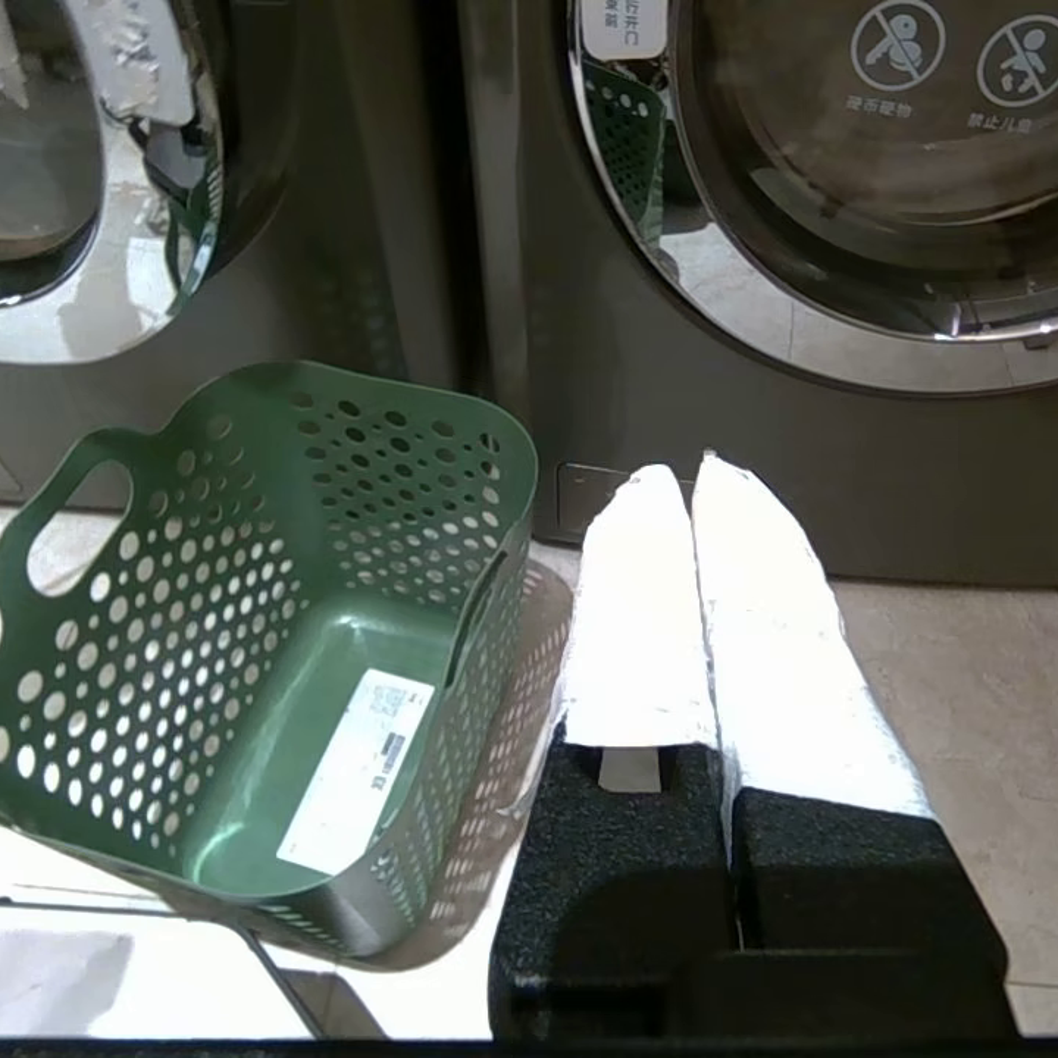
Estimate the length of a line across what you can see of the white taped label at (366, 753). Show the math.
Real span ≈ 18.9 cm
Endpoints: (313, 867), (403, 678)
Apparent span = √((403 - 313)² + (867 - 678)²) = 209 px
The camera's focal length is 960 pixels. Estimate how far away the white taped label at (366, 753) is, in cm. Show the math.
Depth = focal length · real span / apparent span = 960 · 18.9 / 209 = 86.8 cm
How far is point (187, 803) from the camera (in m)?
0.809
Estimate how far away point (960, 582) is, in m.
1.006
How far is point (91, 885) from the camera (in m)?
0.837
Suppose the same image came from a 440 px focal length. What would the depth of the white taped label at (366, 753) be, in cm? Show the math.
Depth = focal length · real span / apparent span = 440 · 18.9 / 209 = 39.8 cm
